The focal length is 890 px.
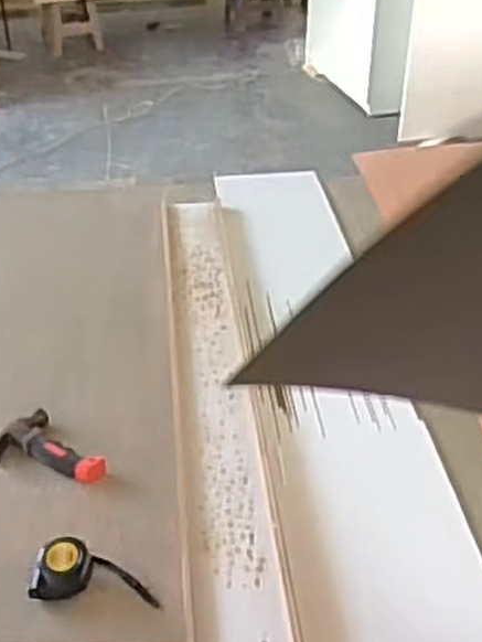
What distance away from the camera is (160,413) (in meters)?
1.162

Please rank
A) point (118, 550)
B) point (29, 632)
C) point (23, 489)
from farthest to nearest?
point (23, 489) → point (118, 550) → point (29, 632)

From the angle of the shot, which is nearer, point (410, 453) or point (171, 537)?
point (171, 537)

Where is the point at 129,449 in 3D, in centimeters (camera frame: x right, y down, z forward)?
(-13.9, 16.0, 109.3)

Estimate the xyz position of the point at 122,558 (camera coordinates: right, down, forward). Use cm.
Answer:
(-12.7, 25.7, 93.5)

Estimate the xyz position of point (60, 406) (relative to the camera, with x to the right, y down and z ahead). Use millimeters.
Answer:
(-246, 116, 1192)

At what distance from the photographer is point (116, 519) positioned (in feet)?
3.253

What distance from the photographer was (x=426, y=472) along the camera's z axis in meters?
1.074

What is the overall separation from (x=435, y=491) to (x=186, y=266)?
0.613 metres

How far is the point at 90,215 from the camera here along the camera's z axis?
1647mm

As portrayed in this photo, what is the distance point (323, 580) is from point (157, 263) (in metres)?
0.717

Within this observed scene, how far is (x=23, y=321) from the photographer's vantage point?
132.5cm

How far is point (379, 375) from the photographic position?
2.387ft

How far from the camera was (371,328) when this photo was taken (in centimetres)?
71.5

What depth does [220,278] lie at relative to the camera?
57.80 inches

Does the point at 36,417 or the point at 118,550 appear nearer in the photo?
the point at 118,550

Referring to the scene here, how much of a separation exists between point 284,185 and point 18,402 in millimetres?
806

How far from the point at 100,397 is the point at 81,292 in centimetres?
24.8

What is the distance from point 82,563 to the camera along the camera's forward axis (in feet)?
2.970

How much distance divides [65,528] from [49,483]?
0.277ft

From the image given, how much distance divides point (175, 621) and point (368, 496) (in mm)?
283

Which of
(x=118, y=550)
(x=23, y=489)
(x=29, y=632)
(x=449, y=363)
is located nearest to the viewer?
(x=449, y=363)

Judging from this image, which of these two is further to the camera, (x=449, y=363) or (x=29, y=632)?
(x=29, y=632)
